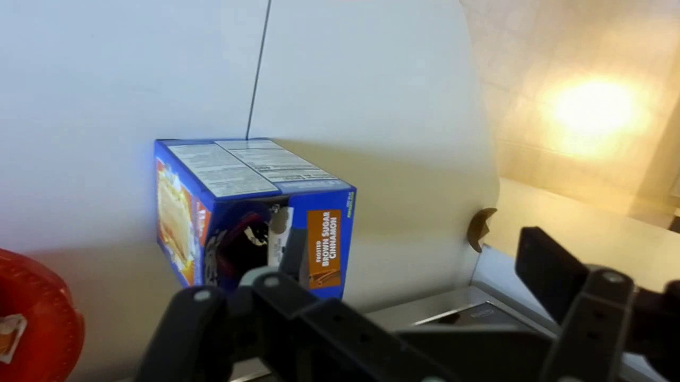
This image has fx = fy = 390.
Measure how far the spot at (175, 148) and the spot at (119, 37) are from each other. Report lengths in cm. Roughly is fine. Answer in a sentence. As the crow flies, the spot at (175, 148) to the spot at (119, 37) is 8 centimeters.
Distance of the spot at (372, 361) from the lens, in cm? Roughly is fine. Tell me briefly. The spot at (372, 361) sits 8 centimeters from the camera.
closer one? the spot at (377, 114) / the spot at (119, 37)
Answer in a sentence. Comparing how far the spot at (377, 114) and the spot at (119, 37) are from the camera, the nearer is the spot at (119, 37).
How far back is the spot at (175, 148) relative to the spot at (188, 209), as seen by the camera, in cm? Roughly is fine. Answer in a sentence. Compared with the spot at (188, 209), the spot at (175, 148) is farther from the lens by 4 centimeters.
